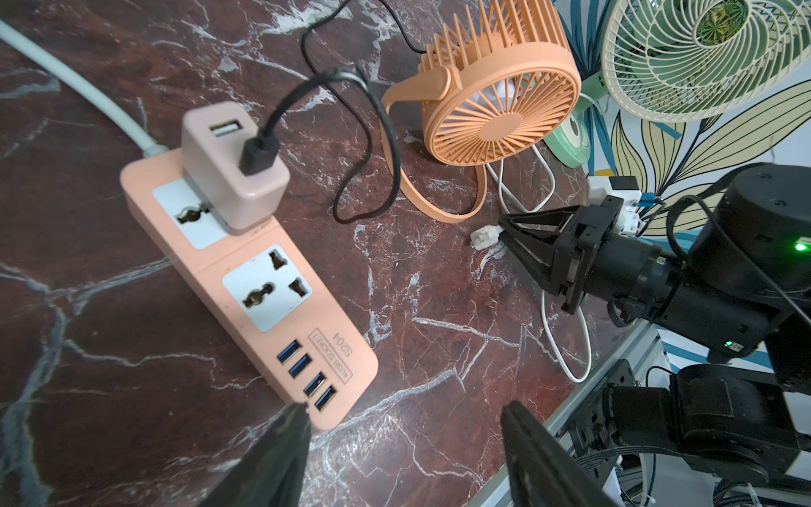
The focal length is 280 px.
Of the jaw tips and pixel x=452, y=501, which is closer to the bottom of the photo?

pixel x=452, y=501

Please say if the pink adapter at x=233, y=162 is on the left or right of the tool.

left

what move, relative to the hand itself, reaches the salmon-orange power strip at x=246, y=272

left 8.3 cm, up 1.2 cm, forward 6.6 cm

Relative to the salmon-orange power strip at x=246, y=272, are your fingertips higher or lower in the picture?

lower

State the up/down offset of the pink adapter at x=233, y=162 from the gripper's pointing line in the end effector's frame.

up 6.7 cm

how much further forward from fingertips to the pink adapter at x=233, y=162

5.7 cm

